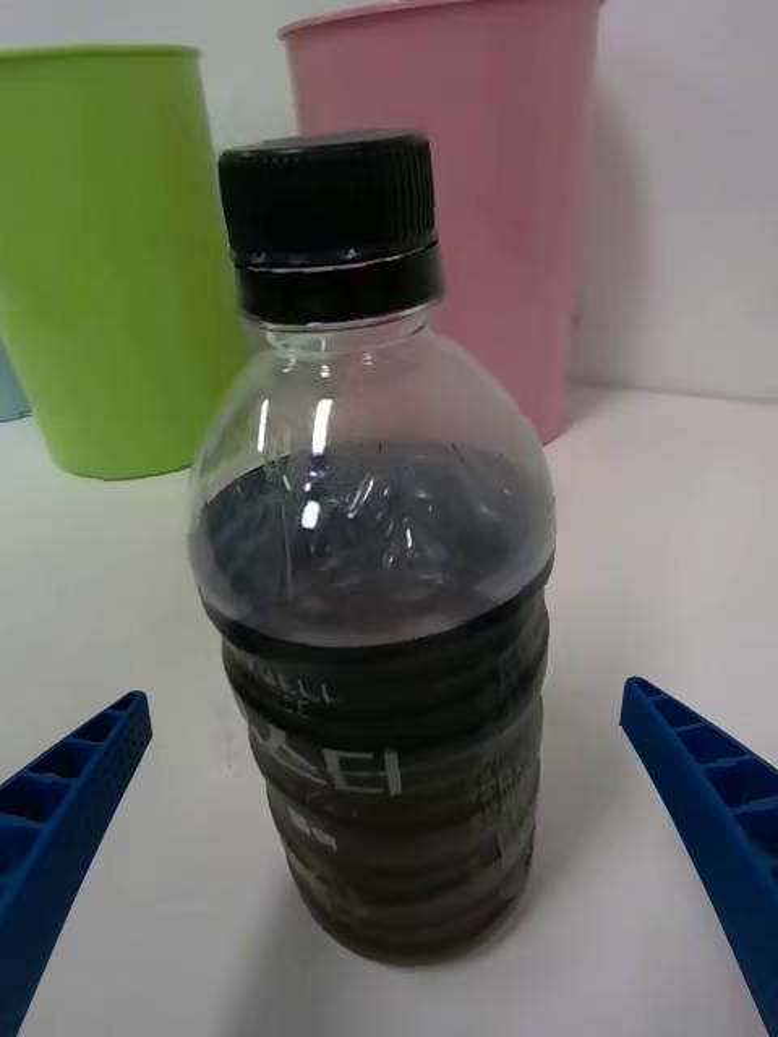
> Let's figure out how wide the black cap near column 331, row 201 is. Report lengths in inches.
1.1
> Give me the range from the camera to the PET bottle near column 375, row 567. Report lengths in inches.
3.7
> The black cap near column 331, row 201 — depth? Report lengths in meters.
0.080
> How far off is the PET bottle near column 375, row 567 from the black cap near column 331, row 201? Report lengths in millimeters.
49
